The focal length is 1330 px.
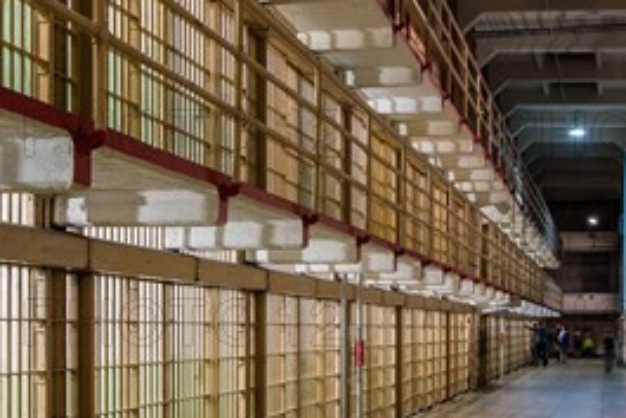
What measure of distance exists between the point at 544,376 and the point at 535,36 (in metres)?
12.9

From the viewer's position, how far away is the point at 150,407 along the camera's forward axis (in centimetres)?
1043

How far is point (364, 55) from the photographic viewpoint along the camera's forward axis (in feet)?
47.5

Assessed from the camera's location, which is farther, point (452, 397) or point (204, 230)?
point (452, 397)

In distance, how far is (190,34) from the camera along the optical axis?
37.6ft

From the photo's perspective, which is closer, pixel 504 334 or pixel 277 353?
pixel 277 353

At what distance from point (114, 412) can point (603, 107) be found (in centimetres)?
2955

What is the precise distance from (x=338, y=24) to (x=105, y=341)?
15.4 ft

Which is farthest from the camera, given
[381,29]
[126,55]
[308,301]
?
[308,301]

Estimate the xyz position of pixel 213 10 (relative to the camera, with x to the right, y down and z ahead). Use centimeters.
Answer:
(-85, -170, 1139)

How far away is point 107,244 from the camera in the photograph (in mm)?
8826

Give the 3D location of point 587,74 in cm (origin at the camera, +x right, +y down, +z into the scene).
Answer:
(682, -336, 3352)

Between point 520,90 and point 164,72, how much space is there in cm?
3148

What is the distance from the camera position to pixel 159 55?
34.6ft

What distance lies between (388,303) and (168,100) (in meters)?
9.33

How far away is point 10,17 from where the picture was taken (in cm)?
739

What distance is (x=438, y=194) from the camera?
22.4 m

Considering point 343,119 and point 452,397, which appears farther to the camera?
point 452,397

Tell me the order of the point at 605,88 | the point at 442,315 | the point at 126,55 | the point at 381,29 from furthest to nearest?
1. the point at 605,88
2. the point at 442,315
3. the point at 381,29
4. the point at 126,55

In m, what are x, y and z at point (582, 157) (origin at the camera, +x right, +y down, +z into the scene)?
(10.65, -2.06, 53.28)

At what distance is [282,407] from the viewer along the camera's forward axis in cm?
1438

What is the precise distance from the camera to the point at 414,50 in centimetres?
1481

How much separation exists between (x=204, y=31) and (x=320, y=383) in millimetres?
8541
